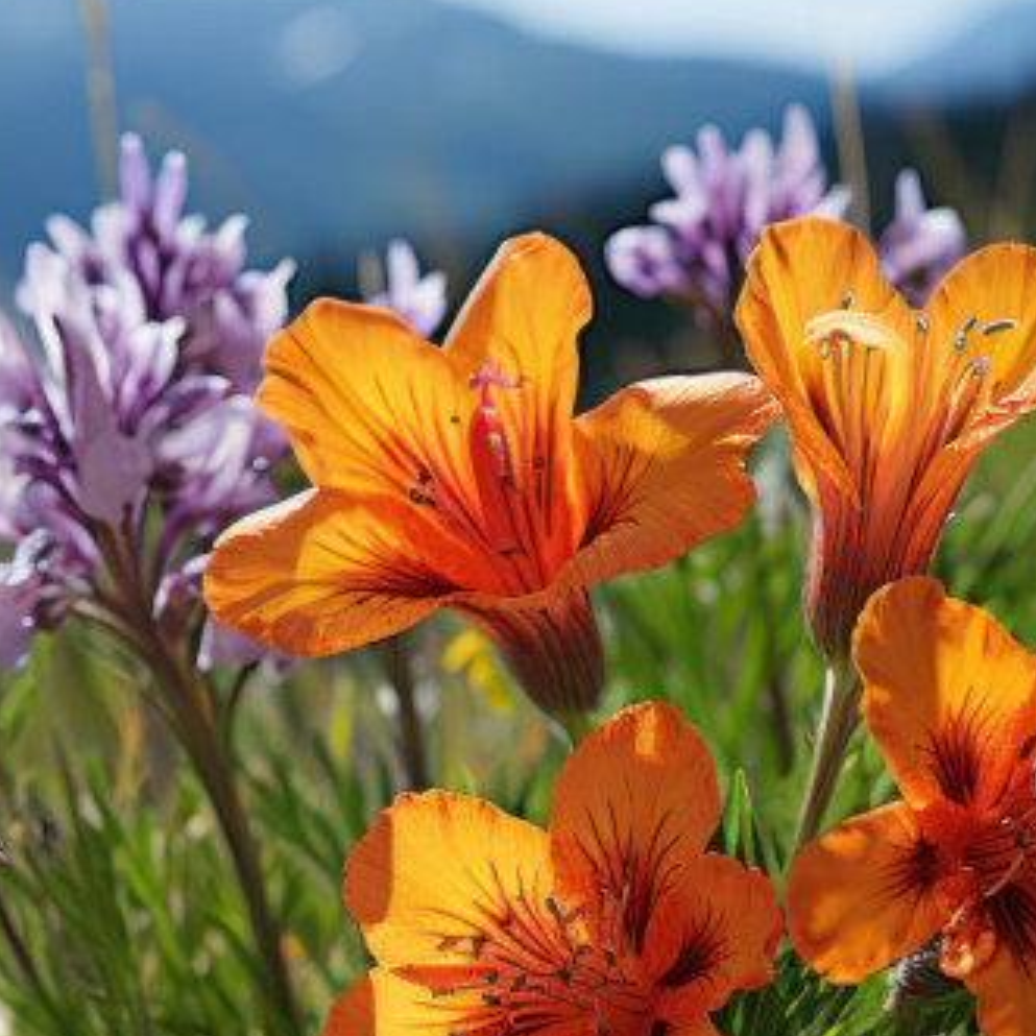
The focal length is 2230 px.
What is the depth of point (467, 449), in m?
0.23
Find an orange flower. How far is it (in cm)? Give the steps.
Location: (477, 480)
Edges: (226, 530), (771, 417)
Apparent size = √((771 − 226)² + (530 − 417)²) = 557 px
Real size ≈ 5.6 cm
Distance from the camera = focal length × real size / apparent size = 2230 × 5.6 / 557 = 22.4 cm
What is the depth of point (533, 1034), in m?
0.23
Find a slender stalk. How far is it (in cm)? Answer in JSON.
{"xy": [267, 946], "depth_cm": 26.8}
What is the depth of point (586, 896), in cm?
22.4
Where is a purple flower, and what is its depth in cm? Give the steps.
Location: (111, 420)
Edges: (17, 665), (186, 164)
Apparent size = √((186 − 17)² + (665 − 164)²) = 529 px
Real size ≈ 5.8 cm
Distance from the camera = focal length × real size / apparent size = 2230 × 5.8 / 529 = 24.4 cm
